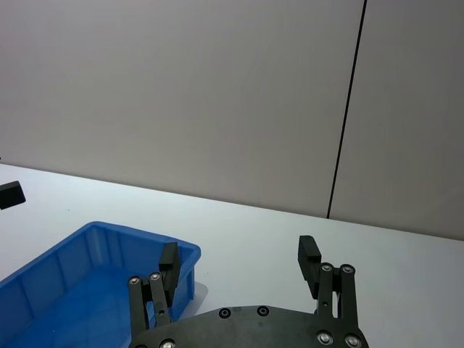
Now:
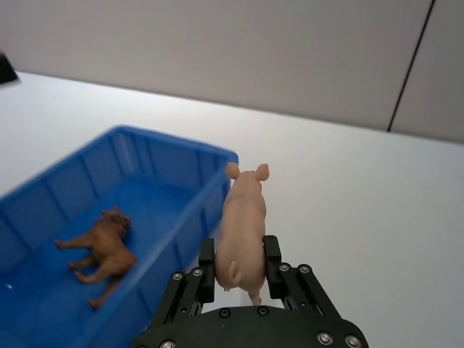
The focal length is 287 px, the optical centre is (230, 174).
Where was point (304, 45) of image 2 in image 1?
[254, 149]
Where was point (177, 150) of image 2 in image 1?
[146, 243]
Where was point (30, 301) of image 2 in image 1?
out of view
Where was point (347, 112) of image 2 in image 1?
[293, 202]
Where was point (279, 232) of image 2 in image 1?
hidden
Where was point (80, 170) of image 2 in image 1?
[53, 264]
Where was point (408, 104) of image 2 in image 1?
[339, 196]
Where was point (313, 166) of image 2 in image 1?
[266, 252]
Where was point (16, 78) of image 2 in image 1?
[24, 198]
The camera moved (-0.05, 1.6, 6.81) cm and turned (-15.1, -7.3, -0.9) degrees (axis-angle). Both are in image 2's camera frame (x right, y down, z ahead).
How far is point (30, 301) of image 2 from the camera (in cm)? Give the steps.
In image 1: out of view, so can't triangulate
Estimated depth ≈ 25.8 cm
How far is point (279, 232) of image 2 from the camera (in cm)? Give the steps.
In image 1: hidden, so can't triangulate
Estimated depth ≈ 32.0 cm
